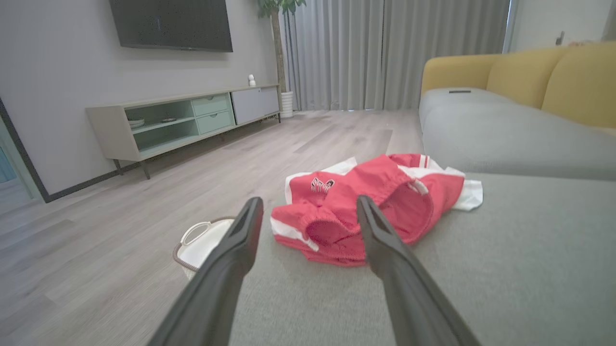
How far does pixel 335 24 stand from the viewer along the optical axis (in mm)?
3545

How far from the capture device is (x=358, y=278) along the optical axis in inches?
10.50

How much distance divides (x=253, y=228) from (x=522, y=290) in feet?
0.943

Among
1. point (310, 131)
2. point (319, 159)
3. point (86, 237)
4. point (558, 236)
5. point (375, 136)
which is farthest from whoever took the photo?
point (310, 131)

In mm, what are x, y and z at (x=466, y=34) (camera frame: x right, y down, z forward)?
(2106, -1989, 3020)

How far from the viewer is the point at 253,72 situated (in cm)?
321.6

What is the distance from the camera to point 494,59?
2306 millimetres

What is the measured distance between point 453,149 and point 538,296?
0.668 m

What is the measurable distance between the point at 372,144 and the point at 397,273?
6.773 ft

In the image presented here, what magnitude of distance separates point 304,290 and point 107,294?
0.844 metres

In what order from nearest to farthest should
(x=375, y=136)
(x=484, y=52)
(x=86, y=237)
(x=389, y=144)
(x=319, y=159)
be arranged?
(x=86, y=237) → (x=319, y=159) → (x=389, y=144) → (x=375, y=136) → (x=484, y=52)

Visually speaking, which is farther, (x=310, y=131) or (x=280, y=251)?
(x=310, y=131)

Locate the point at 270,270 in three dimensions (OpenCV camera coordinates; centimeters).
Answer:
(-4.7, 11.1, 29.6)

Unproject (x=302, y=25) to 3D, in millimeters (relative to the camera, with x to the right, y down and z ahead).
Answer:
(-88, -2542, 3726)

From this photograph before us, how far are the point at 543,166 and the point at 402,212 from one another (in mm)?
592

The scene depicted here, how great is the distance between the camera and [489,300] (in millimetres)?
222

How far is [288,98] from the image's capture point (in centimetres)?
352.8

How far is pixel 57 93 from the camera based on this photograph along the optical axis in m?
1.390

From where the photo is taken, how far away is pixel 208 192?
1.395m

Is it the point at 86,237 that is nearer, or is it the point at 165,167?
the point at 86,237

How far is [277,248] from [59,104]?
1.966 meters

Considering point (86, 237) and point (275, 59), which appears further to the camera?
point (275, 59)

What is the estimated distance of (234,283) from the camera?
7.4 cm
